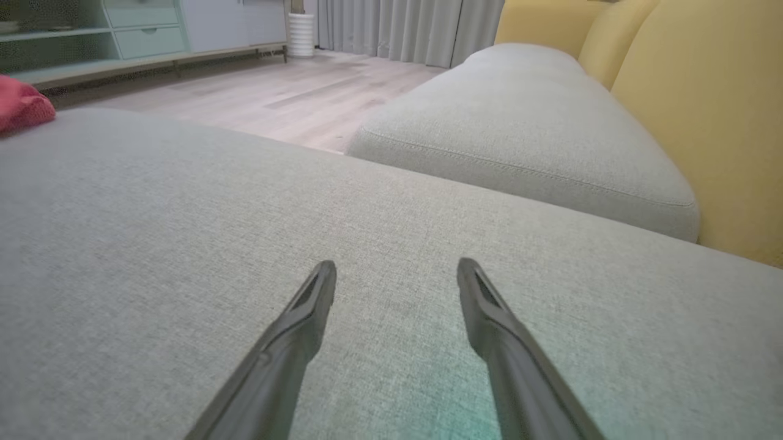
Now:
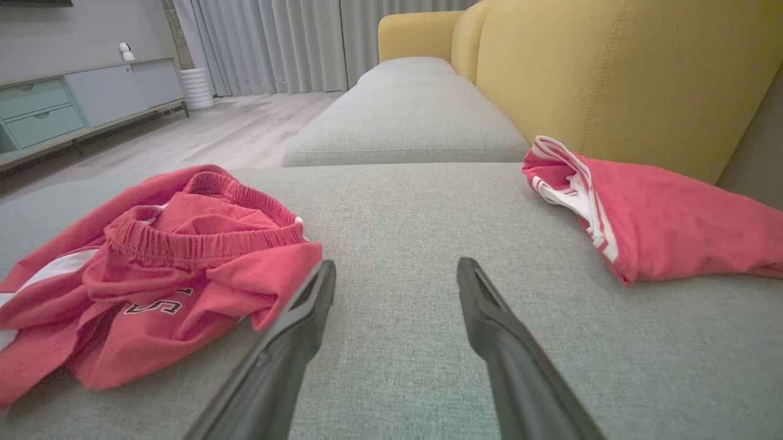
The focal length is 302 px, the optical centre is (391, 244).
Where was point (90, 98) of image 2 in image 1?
[197, 23]
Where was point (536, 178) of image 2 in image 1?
out of view
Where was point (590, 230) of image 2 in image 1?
out of view
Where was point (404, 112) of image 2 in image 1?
[524, 111]
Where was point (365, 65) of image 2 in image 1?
[476, 44]
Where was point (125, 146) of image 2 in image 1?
[219, 78]
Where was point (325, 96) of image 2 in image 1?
[425, 69]
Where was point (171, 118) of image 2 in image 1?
[269, 61]
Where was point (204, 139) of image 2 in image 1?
[292, 88]
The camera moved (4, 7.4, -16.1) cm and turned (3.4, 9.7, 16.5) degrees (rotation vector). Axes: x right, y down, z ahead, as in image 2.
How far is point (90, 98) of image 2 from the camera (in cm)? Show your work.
Same point in image 1: (197, 23)
Lens distortion: too large to triangulate
Depth: about 185.4 cm
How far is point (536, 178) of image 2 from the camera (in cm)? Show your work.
Same point in image 1: out of view, so can't triangulate
Depth: about 29.2 cm
